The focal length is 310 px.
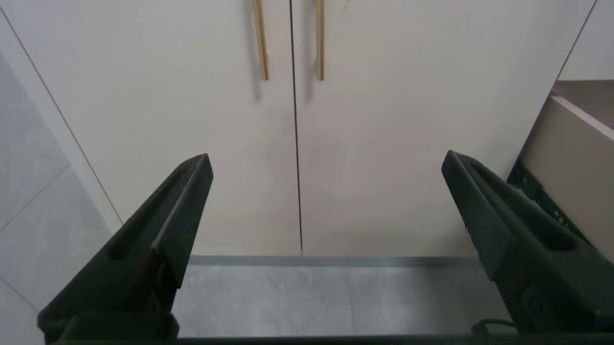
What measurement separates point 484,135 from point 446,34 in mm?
190

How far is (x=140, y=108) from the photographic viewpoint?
496 mm

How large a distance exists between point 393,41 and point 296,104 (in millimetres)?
165

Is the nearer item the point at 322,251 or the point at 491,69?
the point at 491,69

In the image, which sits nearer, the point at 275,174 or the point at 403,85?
the point at 403,85

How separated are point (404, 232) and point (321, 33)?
1.482 feet

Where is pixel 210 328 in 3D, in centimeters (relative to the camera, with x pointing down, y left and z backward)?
(34.4, 21.3, -70.1)

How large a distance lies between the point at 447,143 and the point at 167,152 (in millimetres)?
484

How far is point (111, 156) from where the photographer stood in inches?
21.84

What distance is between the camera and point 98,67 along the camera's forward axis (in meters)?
0.456

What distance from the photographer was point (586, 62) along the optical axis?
17.16 inches

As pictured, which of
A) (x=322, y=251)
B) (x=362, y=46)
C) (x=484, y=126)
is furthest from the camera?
(x=322, y=251)

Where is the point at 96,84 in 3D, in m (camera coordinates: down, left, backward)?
(-0.139, 0.317, -0.472)

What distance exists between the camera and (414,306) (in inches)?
29.10

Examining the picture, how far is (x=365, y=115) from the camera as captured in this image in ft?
1.630

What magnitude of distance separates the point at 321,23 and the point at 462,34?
194mm

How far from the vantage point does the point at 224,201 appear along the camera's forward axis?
620 millimetres

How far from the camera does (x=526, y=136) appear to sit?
0.515 metres

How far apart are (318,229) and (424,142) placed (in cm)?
28.3

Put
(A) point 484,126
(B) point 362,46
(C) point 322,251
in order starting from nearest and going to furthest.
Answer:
(B) point 362,46
(A) point 484,126
(C) point 322,251

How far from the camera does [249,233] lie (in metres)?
0.677

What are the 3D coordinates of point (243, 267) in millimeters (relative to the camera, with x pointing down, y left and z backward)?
(241, 162, -820)
